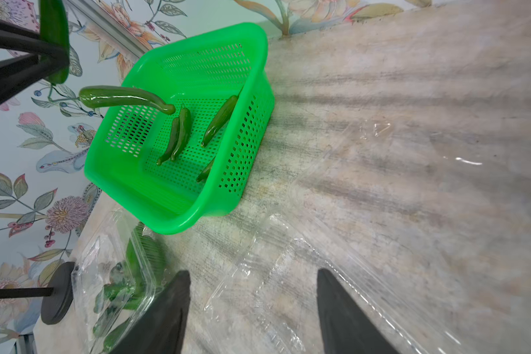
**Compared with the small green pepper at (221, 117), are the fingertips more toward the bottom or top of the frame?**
bottom

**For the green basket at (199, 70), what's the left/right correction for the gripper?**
10.0cm to the left

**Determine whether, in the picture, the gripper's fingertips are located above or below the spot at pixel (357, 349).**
above

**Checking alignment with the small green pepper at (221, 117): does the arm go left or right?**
left

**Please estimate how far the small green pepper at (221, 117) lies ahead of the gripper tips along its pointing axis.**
28.8cm

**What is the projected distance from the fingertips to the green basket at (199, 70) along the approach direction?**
36.8cm

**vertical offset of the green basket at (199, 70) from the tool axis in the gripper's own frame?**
4.7cm up

